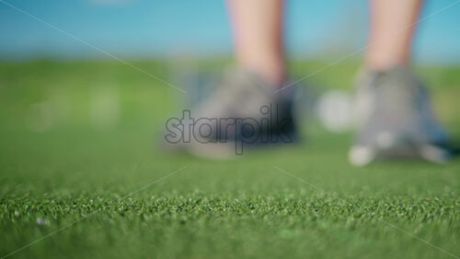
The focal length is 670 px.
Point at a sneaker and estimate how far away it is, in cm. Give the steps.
Pixel: (237, 118)
Edge pixels: (166, 141), (292, 100)
Size in pixels = √((292 - 166)² + (141 - 100)²) = 133 px
Real size ≈ 23.0 cm
Distance = focal length × real size / size in pixels = 670 × 23.0 / 133 = 115.9 cm
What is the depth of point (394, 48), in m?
1.054
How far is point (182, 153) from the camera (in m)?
1.192
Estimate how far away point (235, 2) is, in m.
1.174
